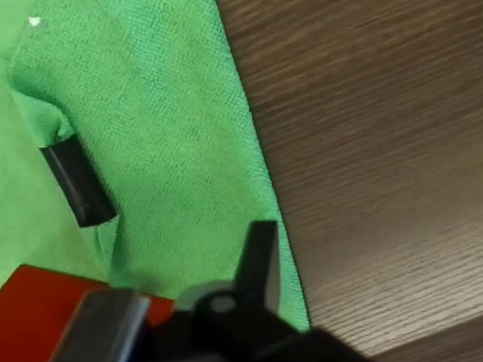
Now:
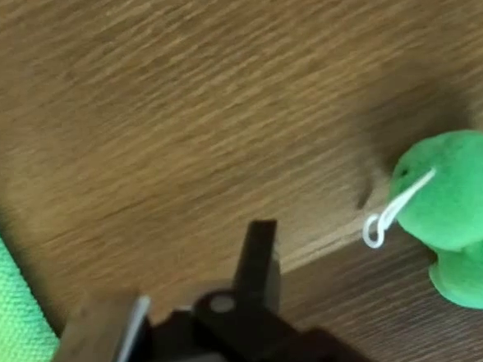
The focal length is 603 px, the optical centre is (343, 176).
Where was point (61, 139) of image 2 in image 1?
[343, 247]
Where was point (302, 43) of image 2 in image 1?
out of view
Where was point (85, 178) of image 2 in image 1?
[350, 268]
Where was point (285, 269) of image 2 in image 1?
[450, 326]
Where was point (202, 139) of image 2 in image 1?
[420, 251]
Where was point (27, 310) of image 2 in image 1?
hidden
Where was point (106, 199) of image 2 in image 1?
[358, 280]
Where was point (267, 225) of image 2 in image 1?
on the gripper
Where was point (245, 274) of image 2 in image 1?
on the gripper
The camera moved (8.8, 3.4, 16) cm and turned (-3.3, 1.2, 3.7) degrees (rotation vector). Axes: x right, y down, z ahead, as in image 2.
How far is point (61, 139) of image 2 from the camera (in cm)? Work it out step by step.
Same point in image 1: (343, 247)
Lens distortion: small
Without the rotation = (343, 247) rotated by (3.3, -1.2, -3.7) degrees = (334, 212)
Parallax in x = 334 - 61 = 273 px
Pixels from centre = 334 - 343 = -9 px
Depth = (focal length * move right - pixels from centre * move ahead) / parallax = (603 * 8.8 - (-9) * 16) / 273 = (5306.4 - (-144)) / 273 = 5450.4 / 273 = 20.0 cm
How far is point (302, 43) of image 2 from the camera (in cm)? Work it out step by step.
Same point in image 1: out of view, so can't triangulate
Depth ≈ 18.9 cm
